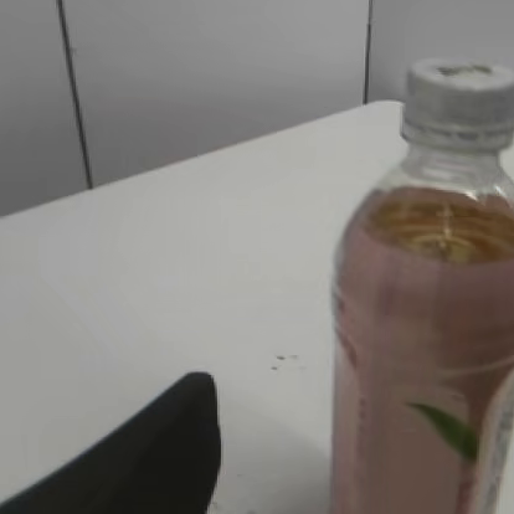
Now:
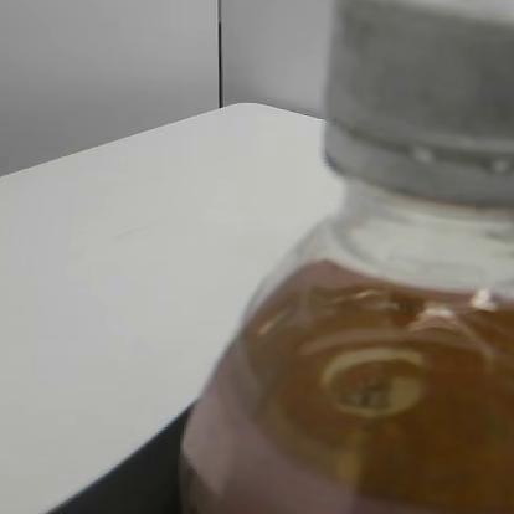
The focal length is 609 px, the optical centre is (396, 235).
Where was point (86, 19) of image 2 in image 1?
[264, 29]
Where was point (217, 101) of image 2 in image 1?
[362, 97]
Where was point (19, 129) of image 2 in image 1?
[212, 117]
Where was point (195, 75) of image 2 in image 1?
[345, 73]
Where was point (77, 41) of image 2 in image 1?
[257, 47]
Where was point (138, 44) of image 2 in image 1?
[302, 48]
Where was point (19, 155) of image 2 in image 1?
[211, 137]
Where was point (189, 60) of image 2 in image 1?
[341, 60]
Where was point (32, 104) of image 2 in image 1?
[222, 97]
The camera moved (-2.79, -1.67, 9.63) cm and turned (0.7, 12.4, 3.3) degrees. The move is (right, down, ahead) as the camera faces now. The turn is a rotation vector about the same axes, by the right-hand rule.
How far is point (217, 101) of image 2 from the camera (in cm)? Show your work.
Match in image 1: (362, 97)
Lens distortion: small
With the camera's turn undone = (362, 97) rotated by (-0.7, -12.4, -3.3) degrees = (218, 106)
Disparity in y = 106 - 101 = 5 px, too small to triangulate
Estimated depth: about 80.3 cm
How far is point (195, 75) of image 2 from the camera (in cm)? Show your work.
Match in image 1: (345, 73)
Lens distortion: small
With the camera's turn undone = (345, 73) rotated by (-0.7, -12.4, -3.3) degrees = (198, 81)
Disparity in y = 81 - 75 = 6 px, too small to triangulate
Estimated depth: about 75.8 cm
